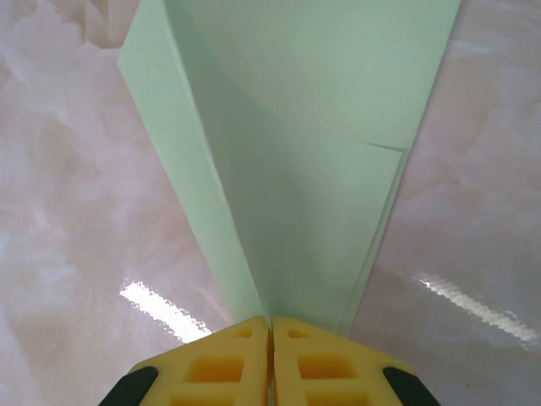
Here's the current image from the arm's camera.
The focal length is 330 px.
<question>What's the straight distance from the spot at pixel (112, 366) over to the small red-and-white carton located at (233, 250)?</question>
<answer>No small red-and-white carton in view, so I can't say.</answer>
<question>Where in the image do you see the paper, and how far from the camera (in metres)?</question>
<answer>(296, 152), 0.096 metres</answer>
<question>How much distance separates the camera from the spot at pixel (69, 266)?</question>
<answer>0.112 metres</answer>
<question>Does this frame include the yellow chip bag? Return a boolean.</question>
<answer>False</answer>
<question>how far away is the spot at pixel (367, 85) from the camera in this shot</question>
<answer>0.092 metres</answer>
